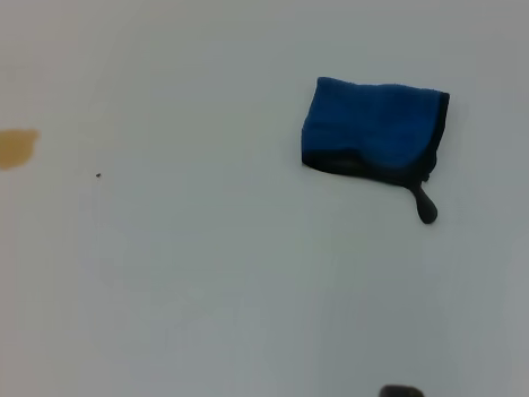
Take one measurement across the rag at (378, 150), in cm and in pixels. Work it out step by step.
Actual span ~ 11.5 cm
Endpoints: (300, 142), (435, 156)
Span in pixels = sqrt((435 - 300)**2 + (156 - 142)**2) = 136 px
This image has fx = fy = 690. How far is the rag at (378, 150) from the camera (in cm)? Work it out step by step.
Depth = focal length * actual span / span in pixels = 690 * 11.5 / 136 = 58.3 cm
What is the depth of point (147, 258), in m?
0.547
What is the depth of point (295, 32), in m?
0.684
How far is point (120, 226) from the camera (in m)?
0.562
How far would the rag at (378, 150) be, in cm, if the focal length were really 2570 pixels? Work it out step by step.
Depth = focal length * actual span / span in pixels = 2570 * 11.5 / 136 = 217.3 cm
